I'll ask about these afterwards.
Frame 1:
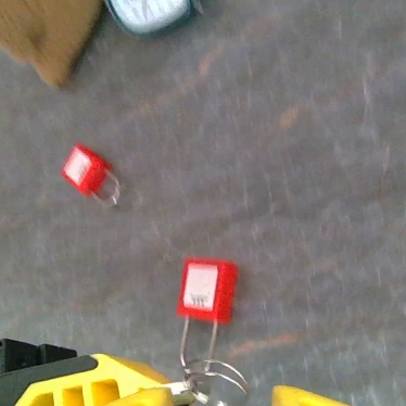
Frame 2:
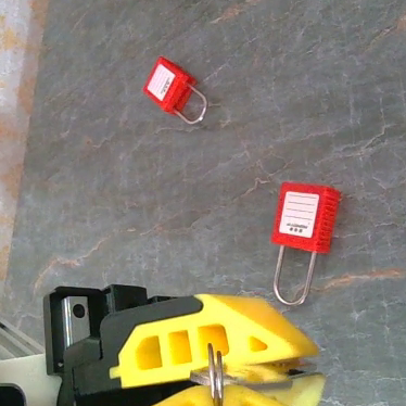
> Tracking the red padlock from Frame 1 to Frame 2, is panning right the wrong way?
No
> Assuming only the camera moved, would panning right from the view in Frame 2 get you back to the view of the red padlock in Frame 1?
Yes
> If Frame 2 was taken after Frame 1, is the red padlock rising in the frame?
Yes
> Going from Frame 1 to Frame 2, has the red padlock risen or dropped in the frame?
Risen
